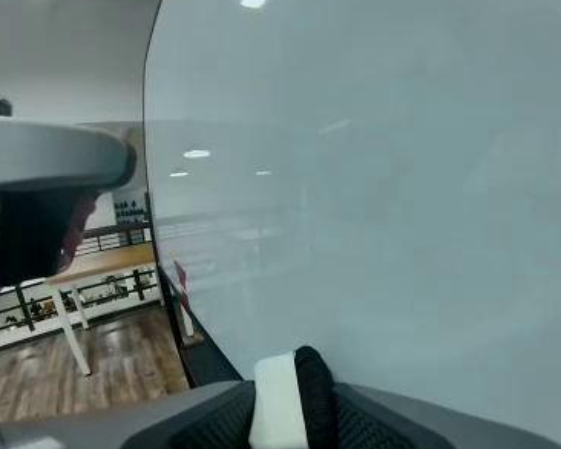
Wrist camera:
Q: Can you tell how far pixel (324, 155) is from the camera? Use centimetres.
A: 11.4 centimetres
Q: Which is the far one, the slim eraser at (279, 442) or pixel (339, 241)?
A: Pixel (339, 241)
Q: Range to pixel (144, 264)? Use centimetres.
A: 153.3 centimetres
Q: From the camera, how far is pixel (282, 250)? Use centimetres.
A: 15.5 centimetres
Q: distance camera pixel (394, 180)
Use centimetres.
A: 8.4 centimetres
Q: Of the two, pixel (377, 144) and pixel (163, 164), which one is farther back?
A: Pixel (163, 164)
